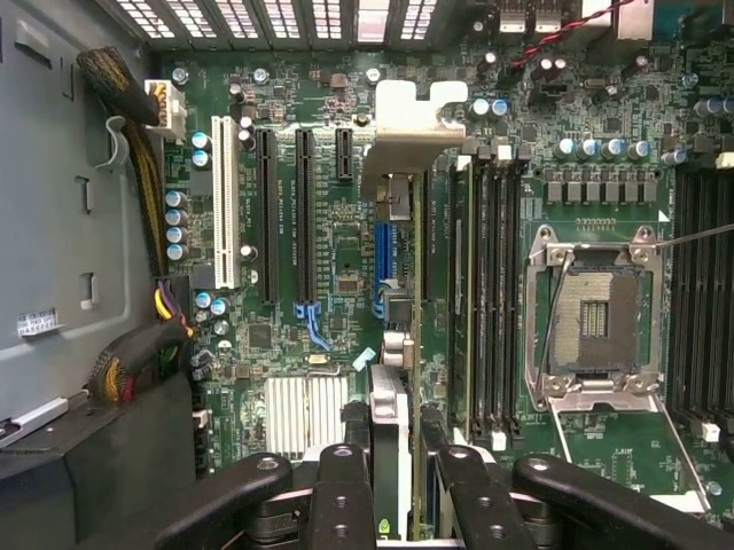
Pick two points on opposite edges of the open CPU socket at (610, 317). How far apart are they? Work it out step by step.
True span ≈ 7.6 cm
Endpoints: (526, 317), (661, 317)
Span in pixels = 661 − 526 = 135 px
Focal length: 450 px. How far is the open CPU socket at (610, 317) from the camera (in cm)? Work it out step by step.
Depth = focal length × true span / span in pixels = 450 × 7.6 / 135 = 25.3 cm
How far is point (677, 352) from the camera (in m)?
0.248
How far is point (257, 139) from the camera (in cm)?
22.8
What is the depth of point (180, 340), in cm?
18.9
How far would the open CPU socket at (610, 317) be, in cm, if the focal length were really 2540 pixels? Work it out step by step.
Depth = focal length × true span / span in pixels = 2540 × 7.6 / 135 = 143.0 cm
